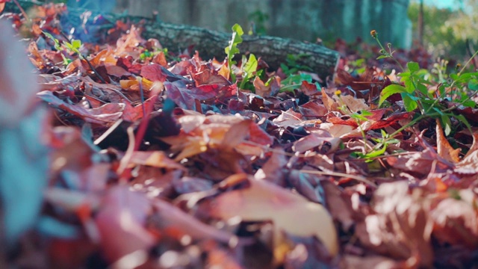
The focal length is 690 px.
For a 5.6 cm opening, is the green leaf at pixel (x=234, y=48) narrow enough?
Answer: Yes.
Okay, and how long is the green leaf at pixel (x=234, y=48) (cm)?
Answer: 12 cm.
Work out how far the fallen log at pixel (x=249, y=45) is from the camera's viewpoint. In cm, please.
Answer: 207 cm.
